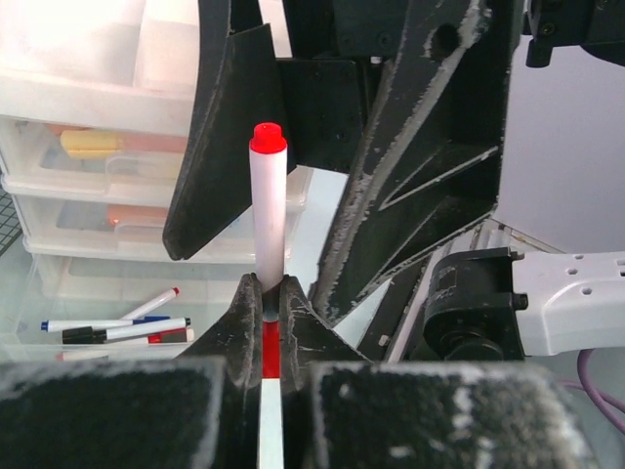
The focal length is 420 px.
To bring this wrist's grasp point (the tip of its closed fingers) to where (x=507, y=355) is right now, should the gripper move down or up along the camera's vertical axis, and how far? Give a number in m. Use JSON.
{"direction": "down", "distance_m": 0.067}

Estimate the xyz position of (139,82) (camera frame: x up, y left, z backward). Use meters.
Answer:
(0.097, 0.111, -0.260)

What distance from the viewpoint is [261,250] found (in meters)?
0.12

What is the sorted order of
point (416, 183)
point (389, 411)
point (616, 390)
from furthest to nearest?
point (616, 390) → point (416, 183) → point (389, 411)

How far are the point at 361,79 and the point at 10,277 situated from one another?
1.311 feet

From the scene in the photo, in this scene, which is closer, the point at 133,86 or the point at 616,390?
the point at 133,86

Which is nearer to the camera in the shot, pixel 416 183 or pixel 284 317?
pixel 284 317

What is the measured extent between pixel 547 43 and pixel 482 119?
0.249 feet

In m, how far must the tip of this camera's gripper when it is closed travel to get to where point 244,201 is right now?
0.04

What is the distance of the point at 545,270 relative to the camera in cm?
30.7

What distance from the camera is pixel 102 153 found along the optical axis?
1.006 feet

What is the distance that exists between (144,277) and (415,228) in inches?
13.66

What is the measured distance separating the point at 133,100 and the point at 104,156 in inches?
2.87

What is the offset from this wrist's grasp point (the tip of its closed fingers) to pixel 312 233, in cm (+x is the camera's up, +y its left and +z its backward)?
(2.0, -1.2, -38.1)

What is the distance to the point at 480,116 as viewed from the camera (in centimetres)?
13.4

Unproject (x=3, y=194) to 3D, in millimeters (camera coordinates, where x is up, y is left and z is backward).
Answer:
(46, 354, -451)

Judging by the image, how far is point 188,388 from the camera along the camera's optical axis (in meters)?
0.03

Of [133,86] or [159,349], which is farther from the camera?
[159,349]

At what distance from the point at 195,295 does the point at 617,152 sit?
1.715 ft

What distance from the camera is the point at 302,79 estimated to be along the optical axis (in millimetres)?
170

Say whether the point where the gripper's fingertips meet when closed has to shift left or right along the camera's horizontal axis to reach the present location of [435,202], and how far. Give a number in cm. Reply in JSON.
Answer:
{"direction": "right", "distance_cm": 5.4}

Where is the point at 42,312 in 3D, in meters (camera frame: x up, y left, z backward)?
(-0.072, 0.250, -0.368)

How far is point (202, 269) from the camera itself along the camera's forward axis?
439mm

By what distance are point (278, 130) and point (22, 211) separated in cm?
30.7

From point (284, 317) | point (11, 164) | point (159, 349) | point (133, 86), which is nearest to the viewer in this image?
point (284, 317)

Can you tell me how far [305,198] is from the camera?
349 mm

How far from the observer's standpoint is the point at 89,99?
25.1 centimetres
